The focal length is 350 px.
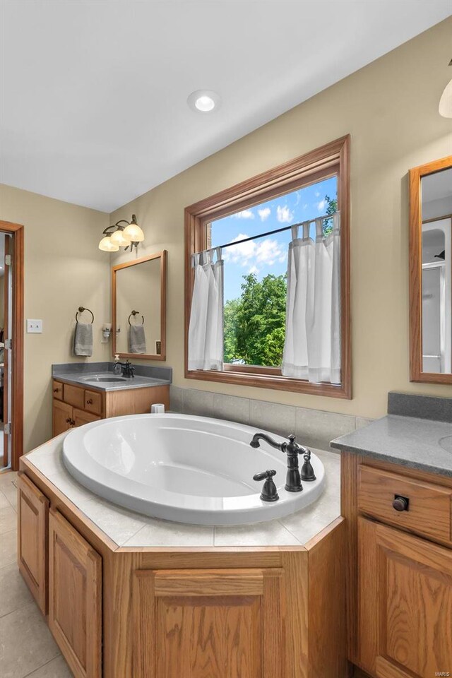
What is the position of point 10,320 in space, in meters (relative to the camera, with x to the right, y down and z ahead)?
(-1.90, -0.17, 3.09)

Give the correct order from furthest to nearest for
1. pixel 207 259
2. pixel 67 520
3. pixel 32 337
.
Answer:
pixel 32 337
pixel 207 259
pixel 67 520

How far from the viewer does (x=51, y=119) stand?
2105 millimetres

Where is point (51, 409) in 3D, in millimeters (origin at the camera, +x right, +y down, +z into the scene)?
(-1615, 652, 3242)

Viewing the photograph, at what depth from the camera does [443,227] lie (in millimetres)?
1438

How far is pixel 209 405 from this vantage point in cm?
248

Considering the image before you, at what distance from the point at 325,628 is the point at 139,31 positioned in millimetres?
2348

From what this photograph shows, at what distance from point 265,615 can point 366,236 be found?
5.10ft

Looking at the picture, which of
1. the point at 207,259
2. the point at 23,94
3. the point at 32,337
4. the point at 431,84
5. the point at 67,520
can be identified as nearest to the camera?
the point at 67,520

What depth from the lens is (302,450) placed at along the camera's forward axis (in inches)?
52.4

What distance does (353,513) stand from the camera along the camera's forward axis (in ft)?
3.78

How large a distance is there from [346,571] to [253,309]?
5.11 ft

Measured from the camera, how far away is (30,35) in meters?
1.54

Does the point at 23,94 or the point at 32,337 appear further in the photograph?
the point at 32,337

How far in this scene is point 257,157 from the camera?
7.20ft

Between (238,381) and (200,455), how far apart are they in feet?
1.70

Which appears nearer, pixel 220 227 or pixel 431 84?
pixel 431 84

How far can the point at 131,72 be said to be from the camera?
1742mm

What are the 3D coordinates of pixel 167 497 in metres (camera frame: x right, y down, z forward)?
(-0.20, 0.53, 1.16)

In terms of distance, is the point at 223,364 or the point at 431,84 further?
the point at 223,364

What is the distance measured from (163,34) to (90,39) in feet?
1.10

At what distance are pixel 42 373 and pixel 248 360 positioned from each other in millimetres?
2016

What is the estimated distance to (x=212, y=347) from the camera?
2430 mm
